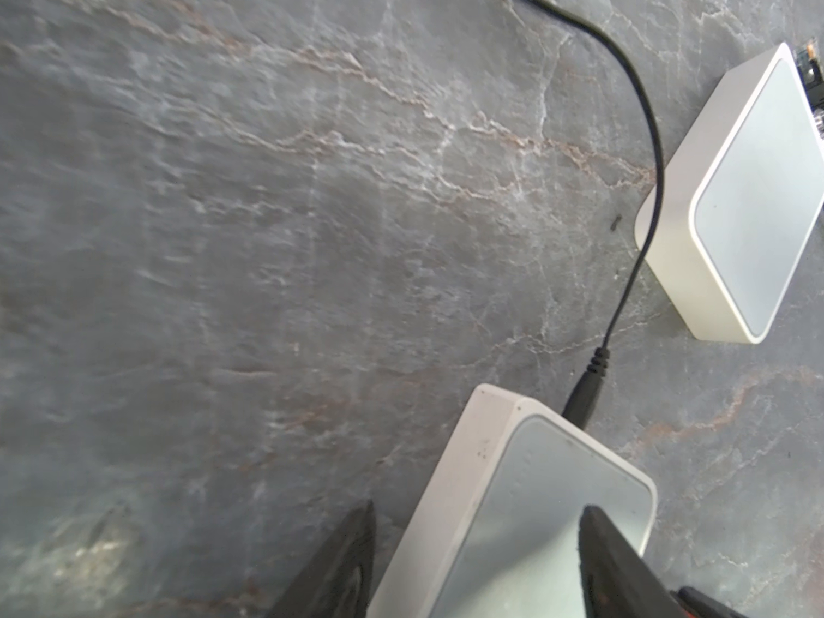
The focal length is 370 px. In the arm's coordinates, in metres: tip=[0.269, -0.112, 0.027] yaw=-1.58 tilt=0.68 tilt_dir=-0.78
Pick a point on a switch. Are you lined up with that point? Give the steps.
Switch: pixel (533, 481)
Where the gripper would land, going straight down: (464, 535)
Gap right in the picture ≈ 0.014 m
Gap up in the picture ≈ 0.013 m
Picture right, in the arm's axes = (cos(yaw), sin(yaw)) = (cos(-1.58), sin(-1.58)) = (-0.009, -1.000)
Picture up, in the arm's axes = (-sin(yaw), cos(yaw)) = (1.000, -0.009)
Move = gap right * picture right + gap up * picture up = 0.014 * (-0.009, -1.000) + 0.013 * (1.000, -0.009) = (0.013, -0.014) m
Target = tip + move = (0.269, -0.112) + (0.013, -0.014) = (0.282, -0.126) m
Length of the move = sqrt(0.013^2 + (-0.014)^2) = 0.019 m
Lined up (within 0.02 m)? 0.019 < 0.02, so yes
